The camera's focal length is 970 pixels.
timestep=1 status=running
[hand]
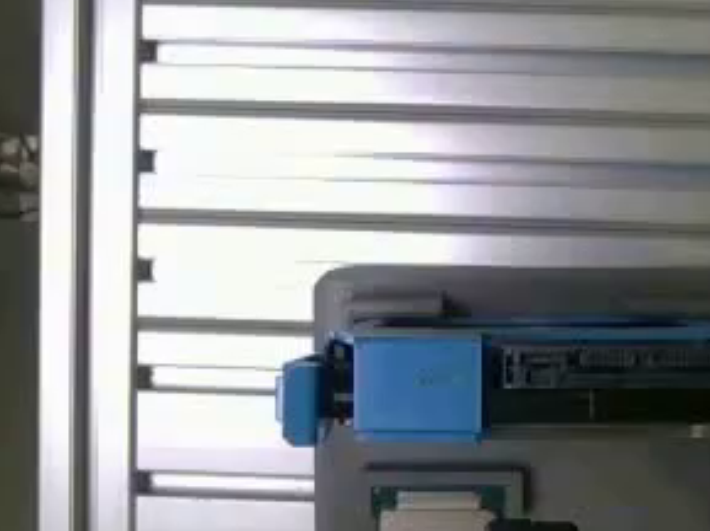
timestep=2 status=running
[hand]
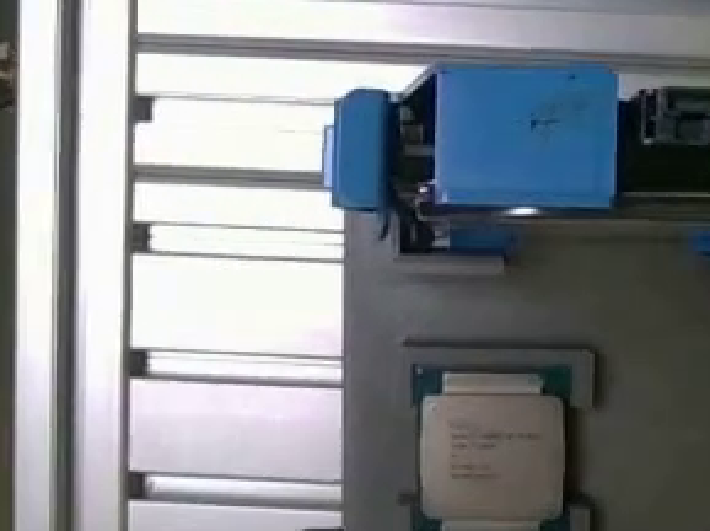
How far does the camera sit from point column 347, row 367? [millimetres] 296 mm
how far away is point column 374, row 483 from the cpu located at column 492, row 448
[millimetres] 40 mm
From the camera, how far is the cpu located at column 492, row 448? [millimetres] 278 mm
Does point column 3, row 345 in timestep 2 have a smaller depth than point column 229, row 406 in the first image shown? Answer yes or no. no
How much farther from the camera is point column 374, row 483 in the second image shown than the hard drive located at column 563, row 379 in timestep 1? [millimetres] 100 mm
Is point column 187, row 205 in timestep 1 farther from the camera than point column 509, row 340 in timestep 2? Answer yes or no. yes
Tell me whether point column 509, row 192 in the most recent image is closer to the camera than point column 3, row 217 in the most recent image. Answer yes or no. yes
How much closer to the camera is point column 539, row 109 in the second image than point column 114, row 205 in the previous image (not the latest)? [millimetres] 231 mm
